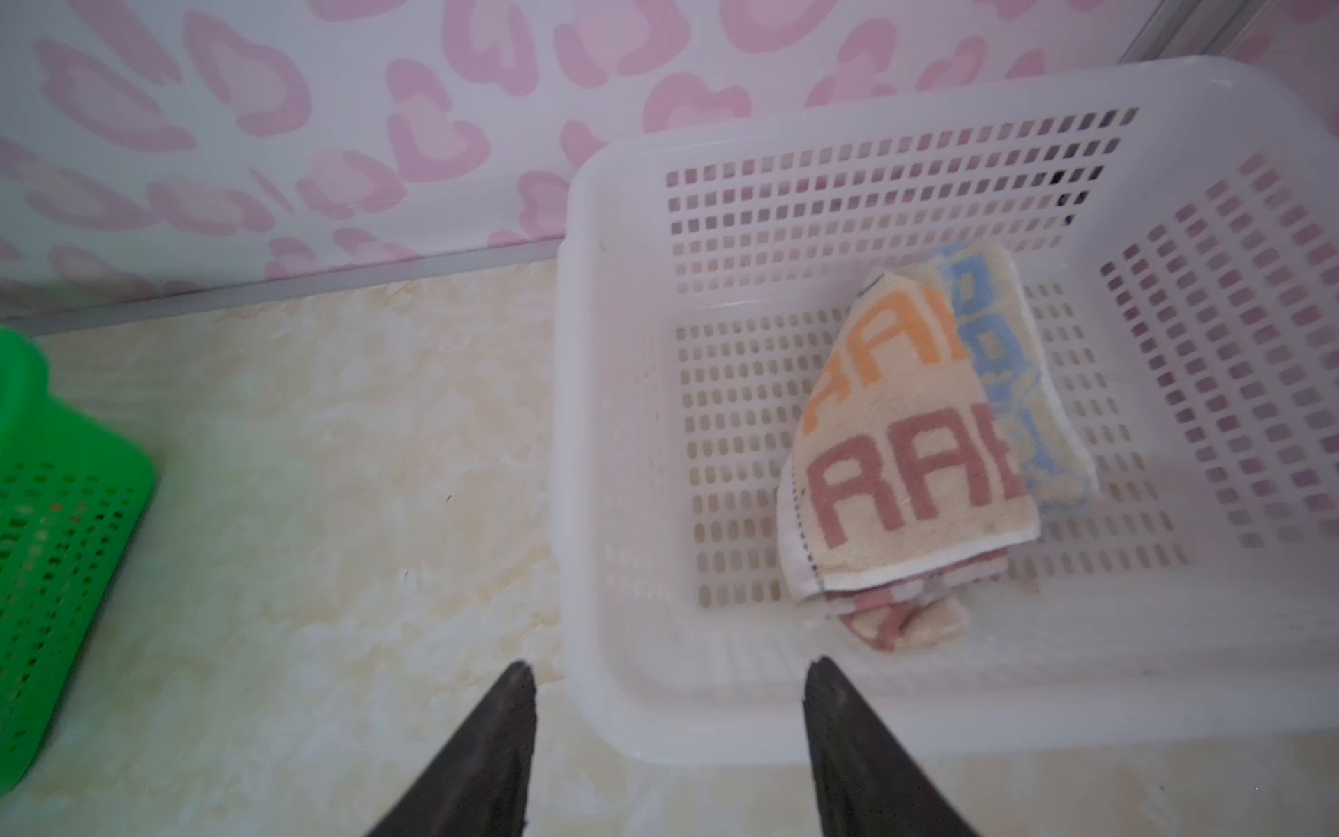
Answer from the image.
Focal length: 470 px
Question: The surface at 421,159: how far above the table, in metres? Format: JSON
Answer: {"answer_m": 0.061}

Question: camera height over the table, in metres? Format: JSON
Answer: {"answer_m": 0.276}

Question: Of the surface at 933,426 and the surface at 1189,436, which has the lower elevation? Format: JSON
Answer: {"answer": "surface at 1189,436"}

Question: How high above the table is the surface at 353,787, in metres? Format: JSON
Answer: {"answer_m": 0.000}

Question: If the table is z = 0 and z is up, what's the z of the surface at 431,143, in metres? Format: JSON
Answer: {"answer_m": 0.070}

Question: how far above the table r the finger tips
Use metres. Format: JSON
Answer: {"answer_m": 0.170}

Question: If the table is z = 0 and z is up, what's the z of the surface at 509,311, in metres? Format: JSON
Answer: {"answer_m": 0.000}

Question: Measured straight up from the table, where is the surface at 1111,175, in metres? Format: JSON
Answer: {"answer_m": 0.062}

